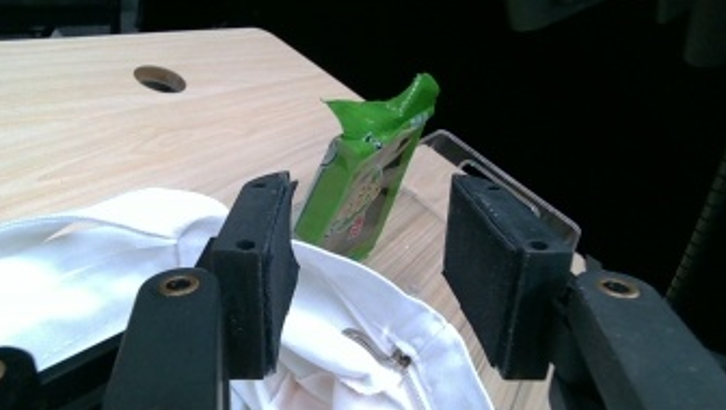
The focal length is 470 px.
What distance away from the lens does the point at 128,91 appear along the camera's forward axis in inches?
16.13

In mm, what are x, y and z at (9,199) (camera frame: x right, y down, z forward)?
(-216, -3, 272)

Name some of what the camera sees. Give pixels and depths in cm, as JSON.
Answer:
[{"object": "bag", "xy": [98, 279], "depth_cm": 16.9}, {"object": "packet", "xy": [368, 175], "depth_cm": 25.7}]

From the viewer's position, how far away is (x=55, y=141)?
32.5cm

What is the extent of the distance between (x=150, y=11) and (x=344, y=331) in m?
1.57

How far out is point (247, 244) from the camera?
0.262ft

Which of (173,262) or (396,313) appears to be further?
(396,313)

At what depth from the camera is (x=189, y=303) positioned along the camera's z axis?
0.07 meters

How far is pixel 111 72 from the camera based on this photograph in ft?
1.38

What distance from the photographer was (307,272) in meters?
0.22

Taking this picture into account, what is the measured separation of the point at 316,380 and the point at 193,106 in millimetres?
309

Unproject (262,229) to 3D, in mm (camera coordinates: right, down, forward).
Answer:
(-18, 4, 83)

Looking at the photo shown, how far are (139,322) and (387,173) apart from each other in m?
0.23

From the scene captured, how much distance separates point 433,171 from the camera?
542 millimetres

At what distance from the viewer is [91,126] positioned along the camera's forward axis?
0.35 m

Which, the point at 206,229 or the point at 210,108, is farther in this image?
the point at 210,108

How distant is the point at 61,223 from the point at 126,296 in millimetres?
37

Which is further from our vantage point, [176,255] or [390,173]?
[390,173]
